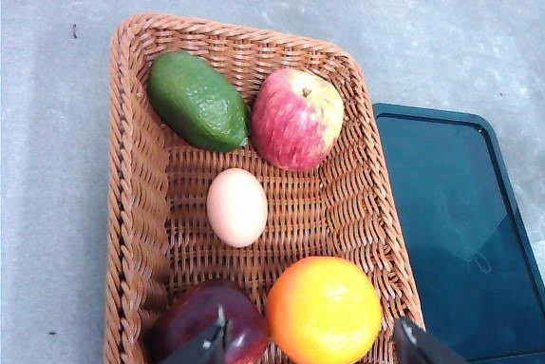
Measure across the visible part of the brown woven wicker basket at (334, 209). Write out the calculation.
Physical size ≈ 19.6 cm
Endpoints: (109, 230), (401, 236)
Apparent size = √((401 - 109)² + (236 - 230)²) = 292 px
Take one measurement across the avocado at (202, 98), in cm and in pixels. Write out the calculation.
Physical size ≈ 5.5 cm
Endpoints: (175, 130), (222, 76)
Apparent size = √((222 - 175)² + (130 - 76)²) = 72 px
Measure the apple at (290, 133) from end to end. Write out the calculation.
Physical size ≈ 7.5 cm
Endpoints: (278, 165), (314, 75)
Apparent size = √((314 - 278)² + (165 - 75)²) = 97 px
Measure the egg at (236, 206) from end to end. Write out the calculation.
Physical size ≈ 5.7 cm
Endpoints: (236, 168), (236, 246)
Apparent size = 246 - 168 = 78 px
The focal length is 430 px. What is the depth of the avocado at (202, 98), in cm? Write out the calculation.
Distance from the camera = focal length × physical size / apparent size = 430 × 5.5 / 72 = 32.8 cm
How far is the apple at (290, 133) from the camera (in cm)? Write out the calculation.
Distance from the camera = focal length × physical size / apparent size = 430 × 7.5 / 97 = 33.2 cm
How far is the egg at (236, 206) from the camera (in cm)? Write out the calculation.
Distance from the camera = focal length × physical size / apparent size = 430 × 5.7 / 78 = 31.4 cm
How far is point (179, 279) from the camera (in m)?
0.306
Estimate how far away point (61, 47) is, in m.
0.357
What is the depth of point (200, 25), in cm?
33.1
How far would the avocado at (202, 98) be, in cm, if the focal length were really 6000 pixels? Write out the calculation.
Distance from the camera = focal length × physical size / apparent size = 6000 × 5.5 / 72 = 458.3 cm
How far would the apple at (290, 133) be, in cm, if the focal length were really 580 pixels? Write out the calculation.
Distance from the camera = focal length × physical size / apparent size = 580 × 7.5 / 97 = 44.8 cm
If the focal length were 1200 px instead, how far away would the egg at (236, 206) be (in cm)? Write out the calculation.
Distance from the camera = focal length × physical size / apparent size = 1200 × 5.7 / 78 = 87.7 cm
